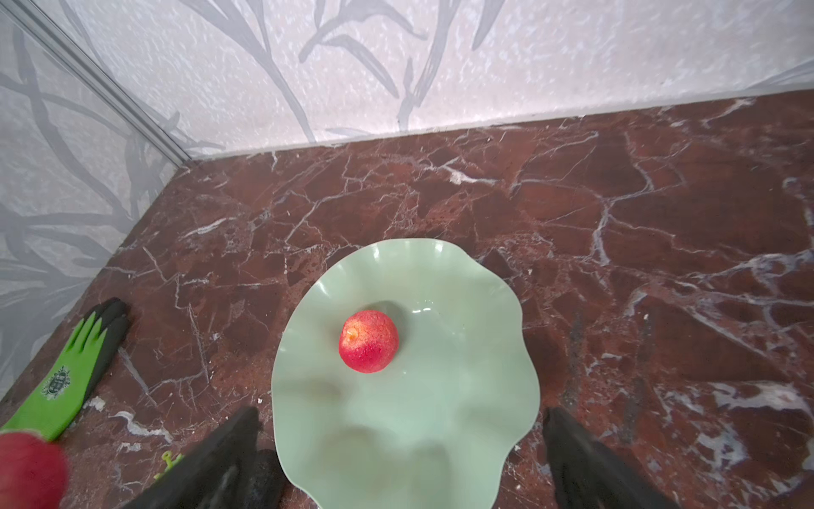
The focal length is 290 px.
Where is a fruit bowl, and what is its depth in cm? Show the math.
Pixel: (402, 437)
Edge pixels: (272, 373), (535, 373)
Apparent size = 535 - 272 = 263 px
True size ≈ 22.7 cm
Distance from the camera = focal length × true size / apparent size = 290 × 22.7 / 263 = 25.0 cm
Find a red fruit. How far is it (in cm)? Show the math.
Pixel: (369, 340)
Edge pixels: (341, 331), (395, 351)
Apparent size = √((395 - 341)² + (351 - 331)²) = 58 px
True size ≈ 5.5 cm
Distance from the camera = focal length × true size / apparent size = 290 × 5.5 / 58 = 27.5 cm
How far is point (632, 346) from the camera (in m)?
0.250
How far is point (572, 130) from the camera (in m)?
0.392
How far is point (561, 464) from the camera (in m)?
0.083
